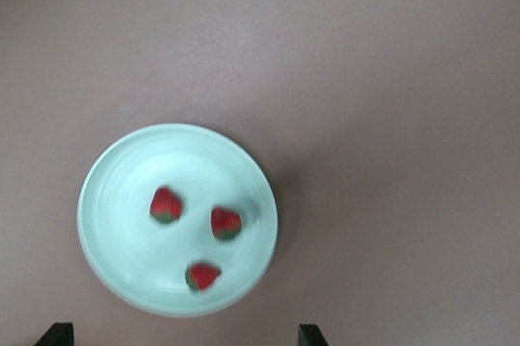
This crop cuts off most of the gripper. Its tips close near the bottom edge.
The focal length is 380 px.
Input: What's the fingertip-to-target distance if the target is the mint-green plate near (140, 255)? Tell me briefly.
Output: Looks like 243 mm.
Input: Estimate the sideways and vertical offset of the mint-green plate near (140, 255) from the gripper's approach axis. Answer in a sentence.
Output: It's 65 mm left and 28 mm down.
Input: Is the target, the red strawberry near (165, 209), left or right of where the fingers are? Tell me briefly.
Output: left
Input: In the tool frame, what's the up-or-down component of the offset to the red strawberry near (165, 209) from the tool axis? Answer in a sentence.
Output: Offset is 25 mm up.
